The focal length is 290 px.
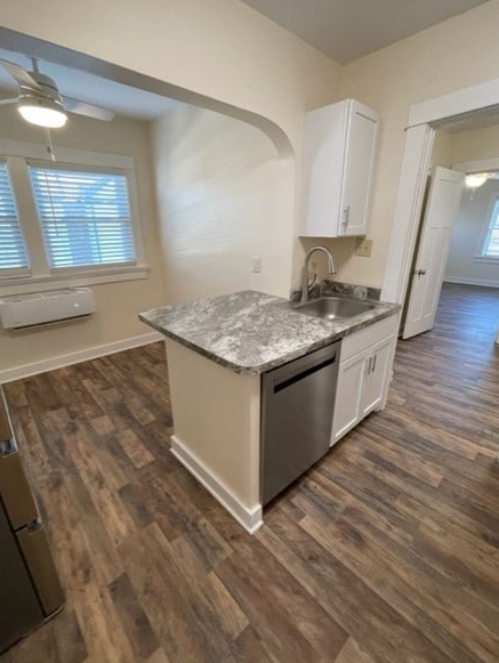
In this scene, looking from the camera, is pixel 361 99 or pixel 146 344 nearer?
pixel 361 99

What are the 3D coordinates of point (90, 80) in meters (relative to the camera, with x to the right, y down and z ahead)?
(-1.26, -1.98, 2.26)

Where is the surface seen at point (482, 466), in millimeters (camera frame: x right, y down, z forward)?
(1503, 873, 1923)

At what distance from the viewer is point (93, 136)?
9.81 ft

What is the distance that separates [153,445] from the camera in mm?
2068

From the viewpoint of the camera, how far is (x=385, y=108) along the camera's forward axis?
2005 millimetres

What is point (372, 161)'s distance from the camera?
6.81 ft

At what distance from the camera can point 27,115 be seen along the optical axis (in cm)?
166

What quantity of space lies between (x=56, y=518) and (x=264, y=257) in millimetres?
2153

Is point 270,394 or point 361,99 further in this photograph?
point 361,99

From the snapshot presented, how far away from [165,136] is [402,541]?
3.90m

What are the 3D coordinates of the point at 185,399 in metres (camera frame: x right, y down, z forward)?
(-0.38, 0.41, 1.72)

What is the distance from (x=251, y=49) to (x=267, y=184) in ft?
2.50

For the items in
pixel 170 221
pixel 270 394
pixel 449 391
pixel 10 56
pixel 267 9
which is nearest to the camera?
pixel 270 394

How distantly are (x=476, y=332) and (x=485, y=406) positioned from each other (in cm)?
221

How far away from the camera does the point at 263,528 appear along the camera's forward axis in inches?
59.3

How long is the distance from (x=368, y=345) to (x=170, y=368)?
49.7 inches

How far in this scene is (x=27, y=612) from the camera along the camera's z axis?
3.50 feet

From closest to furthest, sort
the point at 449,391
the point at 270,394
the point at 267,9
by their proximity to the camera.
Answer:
the point at 270,394, the point at 267,9, the point at 449,391

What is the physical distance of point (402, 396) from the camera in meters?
2.67

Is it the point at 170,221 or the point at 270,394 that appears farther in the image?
the point at 170,221

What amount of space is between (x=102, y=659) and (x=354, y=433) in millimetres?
1814

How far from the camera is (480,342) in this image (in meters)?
3.89
